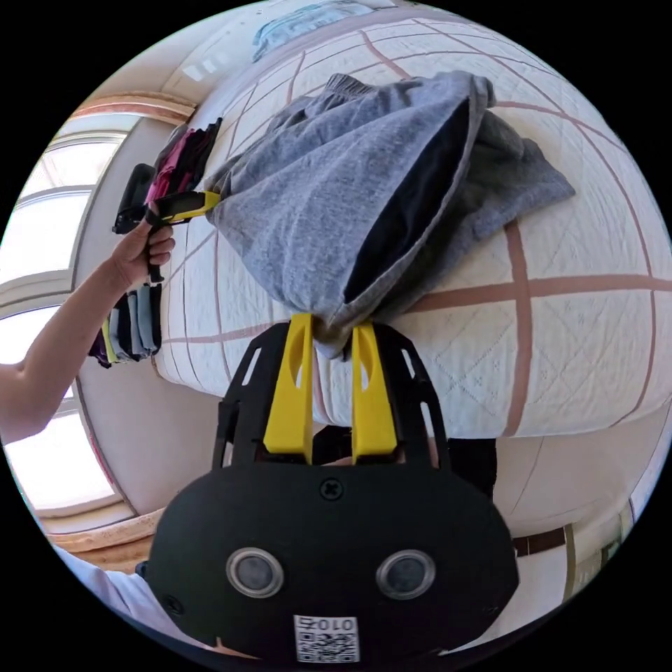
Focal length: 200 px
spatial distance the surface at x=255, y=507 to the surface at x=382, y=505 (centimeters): 3.4
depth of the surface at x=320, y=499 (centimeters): 4.3
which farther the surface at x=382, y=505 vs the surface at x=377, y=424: surface at x=377, y=424
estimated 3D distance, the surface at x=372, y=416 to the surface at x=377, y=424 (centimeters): 0.4
